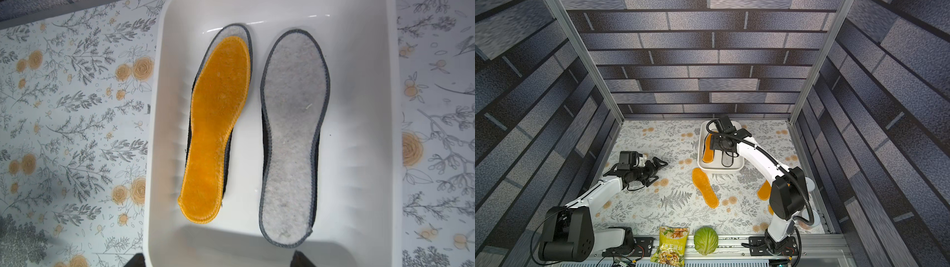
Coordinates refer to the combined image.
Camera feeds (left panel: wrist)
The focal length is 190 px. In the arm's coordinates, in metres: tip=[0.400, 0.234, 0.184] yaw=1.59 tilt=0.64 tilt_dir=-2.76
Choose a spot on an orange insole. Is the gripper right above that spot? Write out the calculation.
Orange insole: pixel (215, 127)
Where the gripper would land: (248, 213)
Error right in the image: about -0.037 m
Error up in the image: about 0.104 m
Image right, in the arm's axes = (cos(yaw), sin(yaw)) = (cos(1.59), sin(1.59)) = (-0.019, 1.000)
Image up, in the arm's axes = (-sin(yaw), cos(yaw)) = (-1.000, -0.019)
Move = error right * image right + error up * image up = -0.037 * (-0.019, 1.000) + 0.104 * (-1.000, -0.019) = (-0.103, -0.039) m
Goal = tip + move = (0.400, 0.234) + (-0.103, -0.039) = (0.297, 0.195) m
Length of the move = sqrt((-0.103)^2 + (-0.039)^2) = 0.110 m
Lined up (within 0.02 m)? 0.110 >= 0.02, so no
